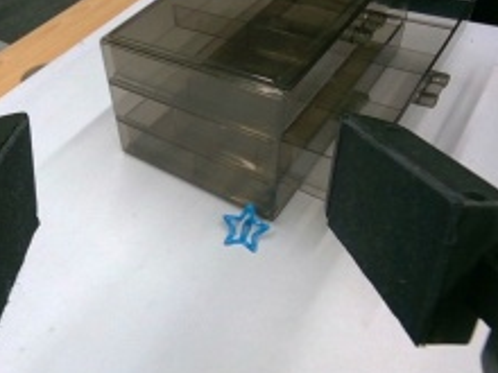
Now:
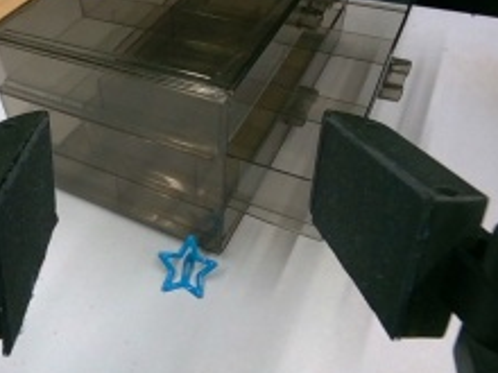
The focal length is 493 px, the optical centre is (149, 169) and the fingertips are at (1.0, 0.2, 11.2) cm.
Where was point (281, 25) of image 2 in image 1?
[336, 40]
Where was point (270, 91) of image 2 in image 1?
[324, 94]
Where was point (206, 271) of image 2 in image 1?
[260, 232]
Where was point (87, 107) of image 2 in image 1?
[176, 98]
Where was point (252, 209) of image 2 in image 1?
[304, 186]
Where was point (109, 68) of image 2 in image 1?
[195, 69]
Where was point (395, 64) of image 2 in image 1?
[434, 76]
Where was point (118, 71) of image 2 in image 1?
[202, 72]
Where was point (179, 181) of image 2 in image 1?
[245, 160]
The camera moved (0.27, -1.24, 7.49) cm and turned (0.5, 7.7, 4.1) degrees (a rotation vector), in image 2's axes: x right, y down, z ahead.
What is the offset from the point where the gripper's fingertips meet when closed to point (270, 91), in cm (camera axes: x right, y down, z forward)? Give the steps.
Match in image 1: (324, 94)
Lens distortion: small
Without the rotation = (324, 94) rotated by (-0.5, -7.7, -4.1) degrees = (247, 92)
Parallax in x = 247 - 270 = -23 px
Pixels from centre = 247 - 149 = 98 px
Depth = (focal length * move right - pixels from centre * move ahead) / parallax = (493 * 0.27 - 98 * 7.49) / (-23) = (133.11 - 734.02) / (-23) = -600.91 / (-23) = 26.1 cm
Right of the camera = (x - centre x) * depth / focal length = (270 - 149) * 26.1 / 493 = 6.4 cm
Down from the camera = (y - centre y) * depth / focal length = (91 - 169) * 26.1 / 493 = -4.1 cm
Offset = (right, down, depth) - fingertips = (6.4, -4.1, 26.1) - (1.0, 0.2, 11.2) = (5.4, -4.3, 14.9) cm
Would the fingertips close on that exact spot? no
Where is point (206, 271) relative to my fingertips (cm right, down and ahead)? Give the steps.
Match in image 1: (260, 232)
Lens distortion: small
Without the rotation = (260, 232) rotated by (-0.5, -7.7, -4.1) degrees = (196, 229)
Parallax in y = 229 - 271 = -42 px
Pixels from centre = 229 - 169 = 60 px
Depth = (focal length * move down - pixels from centre * move ahead) / parallax = (493 * (-1.24) - 60 * 7.49) / (-42) = (-611.32 - 449.4) / (-42) = -1060.72 / (-42) = 25.3 cm
Right of the camera = (x - centre x) * depth / focal length = (206 - 149) * 25.3 / 493 = 2.9 cm
Down from the camera = (y - centre y) * depth / focal length = (271 - 169) * 25.3 / 493 = 5.2 cm
Offset = (right, down, depth) - fingertips = (2.9, 5.2, 25.3) - (1.0, 0.2, 11.2) = (1.9, 5.0, 14.1) cm
Would the fingertips close on that exact spot? no
